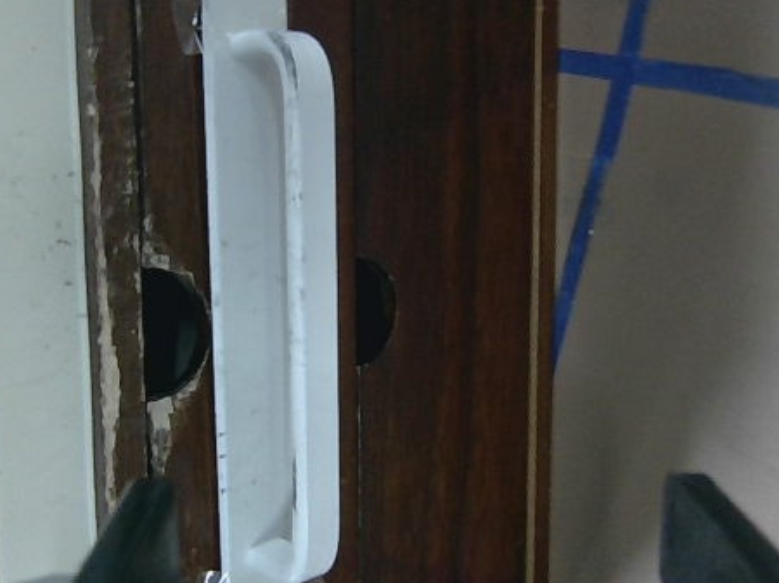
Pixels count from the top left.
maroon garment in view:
no
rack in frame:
no
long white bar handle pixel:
(267, 326)
